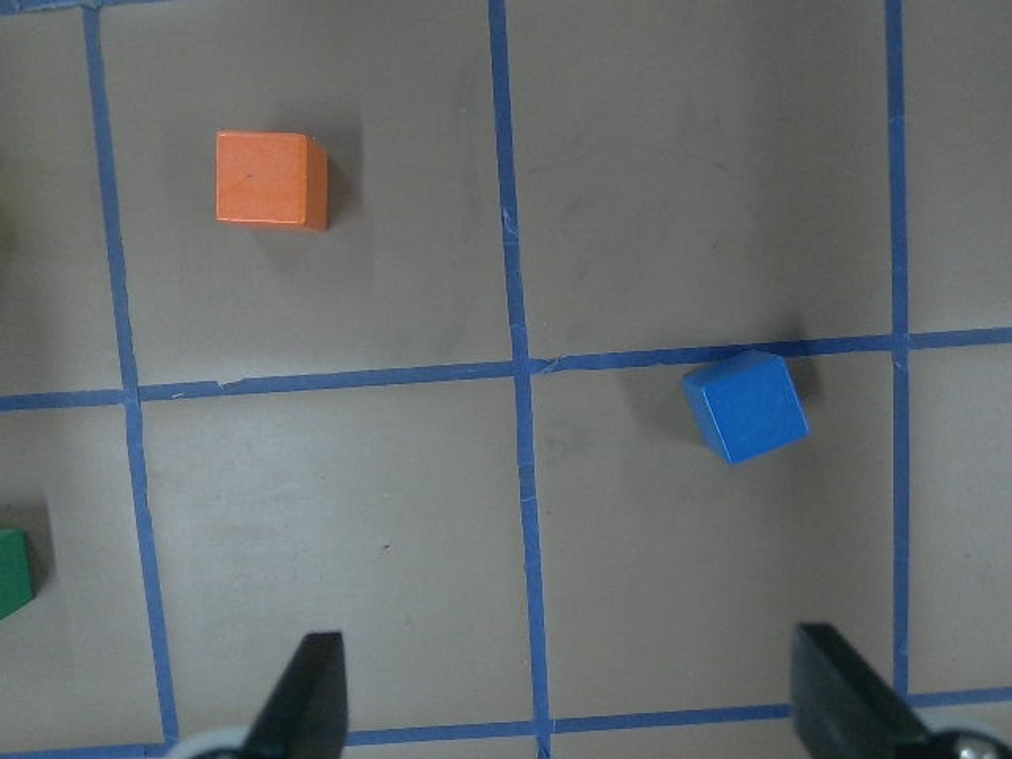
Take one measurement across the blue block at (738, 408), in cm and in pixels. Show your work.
Physical span ≈ 5.7 cm
Edge pixels: (699, 423), (794, 388)
Span in pixels = √((794 - 699)² + (423 - 388)²) = 101 px
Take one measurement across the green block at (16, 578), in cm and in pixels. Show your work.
Physical span ≈ 4.9 cm
Edge pixels: (16, 530), (16, 609)
Span in pixels = 609 - 530 = 79 px
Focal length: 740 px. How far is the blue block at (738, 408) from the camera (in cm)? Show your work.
Distance = focal length · physical span / span in pixels = 740 · 5.7 / 101 = 41.8 cm
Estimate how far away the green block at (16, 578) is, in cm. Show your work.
Distance = focal length · physical span / span in pixels = 740 · 4.9 / 79 = 45.9 cm
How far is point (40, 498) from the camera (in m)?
0.468
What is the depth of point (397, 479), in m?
0.467
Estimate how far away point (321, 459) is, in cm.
46.5
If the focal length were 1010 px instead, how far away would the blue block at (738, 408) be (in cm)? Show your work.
Distance = focal length · physical span / span in pixels = 1010 · 5.7 / 101 = 57.0 cm
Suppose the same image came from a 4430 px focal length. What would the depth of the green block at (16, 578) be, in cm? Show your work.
Distance = focal length · physical span / span in pixels = 4430 · 4.9 / 79 = 274.8 cm
